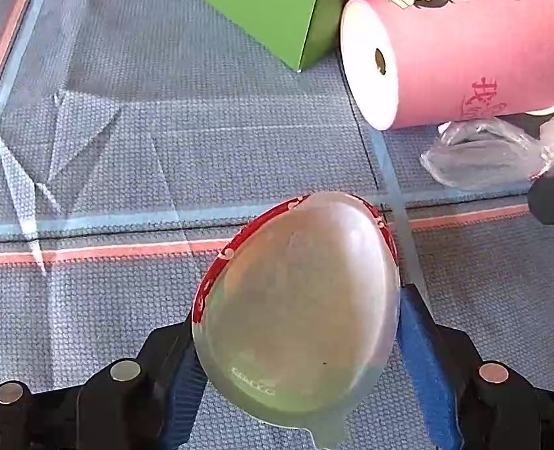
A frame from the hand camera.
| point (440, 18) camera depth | 117 mm |
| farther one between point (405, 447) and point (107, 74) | point (107, 74) |
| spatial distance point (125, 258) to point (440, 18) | 135 mm |
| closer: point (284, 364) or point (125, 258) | point (284, 364) |
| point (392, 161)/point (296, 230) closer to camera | point (296, 230) |
